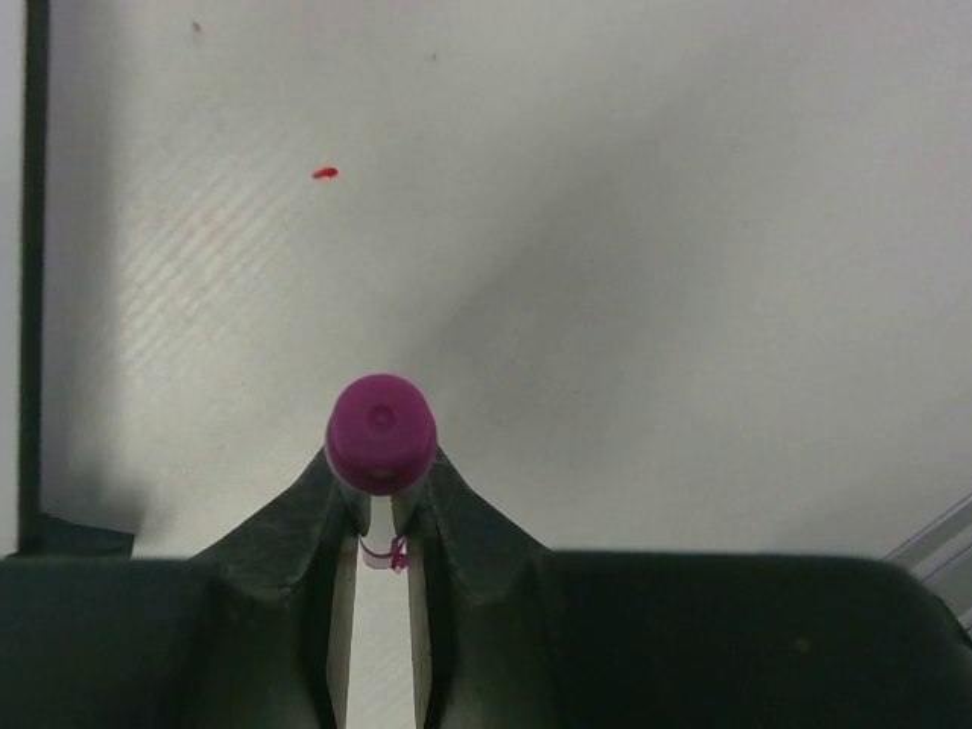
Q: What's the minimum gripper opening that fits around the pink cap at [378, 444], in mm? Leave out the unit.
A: 15
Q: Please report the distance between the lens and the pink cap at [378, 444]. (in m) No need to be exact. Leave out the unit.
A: 0.09
